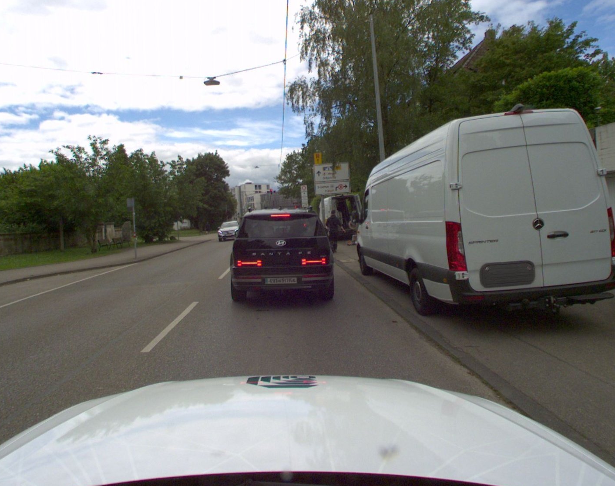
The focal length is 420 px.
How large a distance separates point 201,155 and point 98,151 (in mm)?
38822

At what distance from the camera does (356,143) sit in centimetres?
2100

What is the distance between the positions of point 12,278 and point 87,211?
358 inches

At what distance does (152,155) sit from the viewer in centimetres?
3203

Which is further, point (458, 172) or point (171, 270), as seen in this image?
point (171, 270)

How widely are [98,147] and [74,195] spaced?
3537 mm

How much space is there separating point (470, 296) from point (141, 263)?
614 inches

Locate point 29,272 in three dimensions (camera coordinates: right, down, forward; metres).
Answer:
(-10.61, 1.09, 15.39)

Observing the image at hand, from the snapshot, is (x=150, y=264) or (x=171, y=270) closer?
(x=171, y=270)

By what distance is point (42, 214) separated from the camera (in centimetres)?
2547

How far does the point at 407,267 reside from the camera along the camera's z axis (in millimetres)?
7053

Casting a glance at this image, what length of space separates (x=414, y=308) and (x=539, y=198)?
257cm

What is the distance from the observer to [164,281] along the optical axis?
423 inches

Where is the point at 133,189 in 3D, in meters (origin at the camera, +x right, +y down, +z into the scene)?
(-13.88, -4.21, 32.17)

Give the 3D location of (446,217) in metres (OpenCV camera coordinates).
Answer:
(1.62, -0.30, 5.13)

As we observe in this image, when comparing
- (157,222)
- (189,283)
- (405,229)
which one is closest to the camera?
(405,229)

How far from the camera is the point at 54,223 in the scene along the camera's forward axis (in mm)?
28915

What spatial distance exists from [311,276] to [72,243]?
31917mm

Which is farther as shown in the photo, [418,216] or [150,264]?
[150,264]

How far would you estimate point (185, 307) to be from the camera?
7255 mm

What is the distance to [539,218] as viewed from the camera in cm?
509

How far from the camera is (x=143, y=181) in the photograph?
31578mm

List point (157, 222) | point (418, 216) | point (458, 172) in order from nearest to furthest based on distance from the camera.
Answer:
1. point (458, 172)
2. point (418, 216)
3. point (157, 222)
